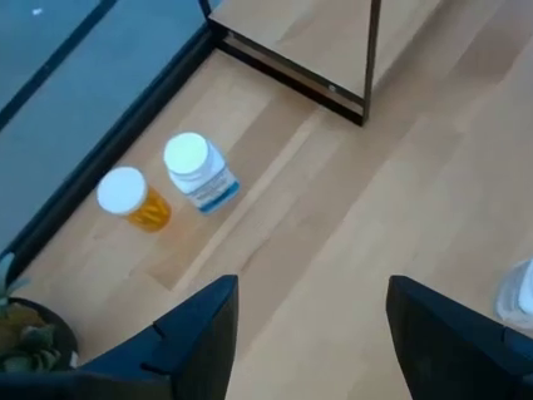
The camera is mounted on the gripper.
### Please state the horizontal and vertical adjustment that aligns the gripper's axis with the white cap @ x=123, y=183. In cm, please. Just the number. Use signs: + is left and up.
14.7, -2.9

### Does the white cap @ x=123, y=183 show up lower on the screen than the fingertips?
no

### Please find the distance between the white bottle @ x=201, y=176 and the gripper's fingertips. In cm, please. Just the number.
25.7

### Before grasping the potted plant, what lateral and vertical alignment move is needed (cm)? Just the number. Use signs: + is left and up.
21.9, -12.2

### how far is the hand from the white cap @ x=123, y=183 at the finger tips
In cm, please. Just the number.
29.6

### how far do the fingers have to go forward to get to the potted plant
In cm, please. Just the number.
16.1

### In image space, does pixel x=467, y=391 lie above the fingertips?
no

